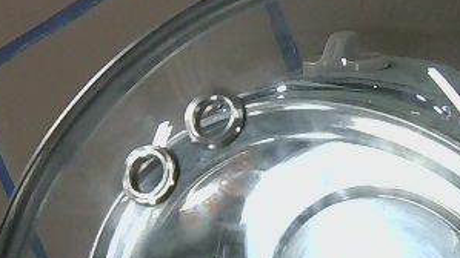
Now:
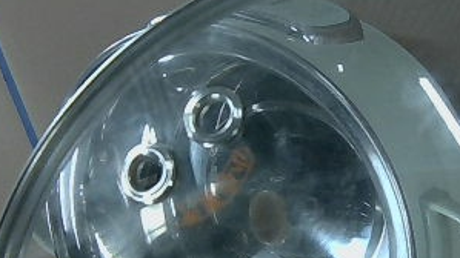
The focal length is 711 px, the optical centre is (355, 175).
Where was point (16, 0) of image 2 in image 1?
[12, 79]
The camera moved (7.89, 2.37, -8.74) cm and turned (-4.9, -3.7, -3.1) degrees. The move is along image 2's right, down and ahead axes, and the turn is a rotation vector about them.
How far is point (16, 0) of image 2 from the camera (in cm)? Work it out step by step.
Same point in image 1: (12, 79)
Lens distortion: small
Corrected for the turn = (12, 79) rotated by (4.9, 3.7, 3.1) degrees = (69, 3)
Parallax in x = 69 − 16 = 53 px
Pixels from centre = 69 − 355 = -286 px
Depth = (focal length × move right − pixels from centre × move ahead) / parallax = (711 × 7.89 − (-286) × (-8.74)) / 53 = (5609.79 − 2499.64) / 53 = 3110.15 / 53 = 58.7 cm
